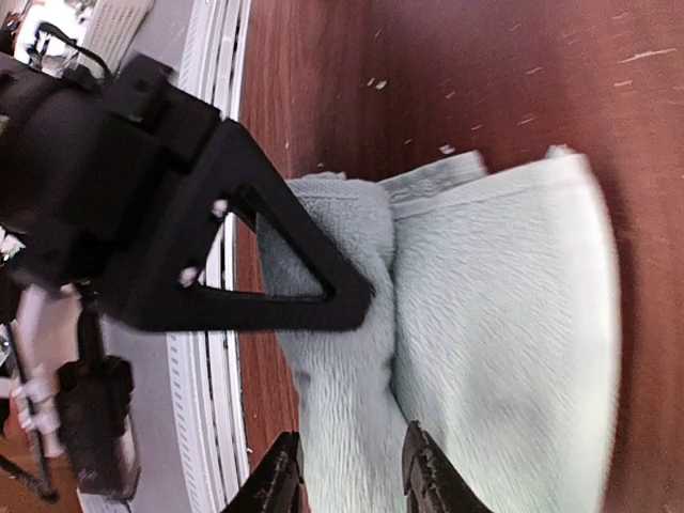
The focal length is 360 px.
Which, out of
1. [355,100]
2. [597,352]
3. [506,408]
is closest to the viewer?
[597,352]

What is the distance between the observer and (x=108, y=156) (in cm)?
7.0

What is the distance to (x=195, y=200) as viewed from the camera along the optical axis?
92 mm

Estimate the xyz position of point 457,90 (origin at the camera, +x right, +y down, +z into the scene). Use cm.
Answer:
(4.6, -6.9, 13.7)

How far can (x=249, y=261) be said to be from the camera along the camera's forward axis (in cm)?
22.9

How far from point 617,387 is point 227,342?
0.236 meters

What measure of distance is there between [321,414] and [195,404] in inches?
8.50

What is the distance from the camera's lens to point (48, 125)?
2.88 inches

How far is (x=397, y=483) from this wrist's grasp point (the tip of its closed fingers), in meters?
0.041

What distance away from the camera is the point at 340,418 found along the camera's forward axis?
0.116 metres

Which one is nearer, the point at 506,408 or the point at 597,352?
the point at 597,352

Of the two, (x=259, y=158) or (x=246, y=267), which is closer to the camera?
(x=259, y=158)

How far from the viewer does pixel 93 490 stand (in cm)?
8.6

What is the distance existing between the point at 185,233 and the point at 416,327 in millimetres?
92

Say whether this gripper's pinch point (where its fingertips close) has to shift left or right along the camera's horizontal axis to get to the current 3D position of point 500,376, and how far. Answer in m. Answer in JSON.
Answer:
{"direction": "right", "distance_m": 0.053}

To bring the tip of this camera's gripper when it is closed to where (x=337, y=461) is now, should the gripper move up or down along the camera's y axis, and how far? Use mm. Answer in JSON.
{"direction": "down", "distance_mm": 18}

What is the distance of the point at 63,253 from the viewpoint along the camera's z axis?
64 mm

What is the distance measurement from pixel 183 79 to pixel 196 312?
1.098ft

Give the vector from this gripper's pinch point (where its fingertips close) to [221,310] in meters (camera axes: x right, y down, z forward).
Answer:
(-0.038, -0.038, 0.008)

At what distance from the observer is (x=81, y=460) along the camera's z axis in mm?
86

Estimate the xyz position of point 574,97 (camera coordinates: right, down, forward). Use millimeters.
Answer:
(82, -57, 105)

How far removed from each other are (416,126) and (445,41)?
44mm

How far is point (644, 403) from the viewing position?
8.6 cm

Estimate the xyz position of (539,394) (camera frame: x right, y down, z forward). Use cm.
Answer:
(6.6, 4.8, 10.6)

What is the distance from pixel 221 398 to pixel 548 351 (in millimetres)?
233

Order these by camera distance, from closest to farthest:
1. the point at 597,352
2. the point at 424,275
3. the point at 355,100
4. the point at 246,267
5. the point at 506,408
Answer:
the point at 597,352
the point at 506,408
the point at 424,275
the point at 355,100
the point at 246,267

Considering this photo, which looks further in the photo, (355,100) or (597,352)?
(355,100)
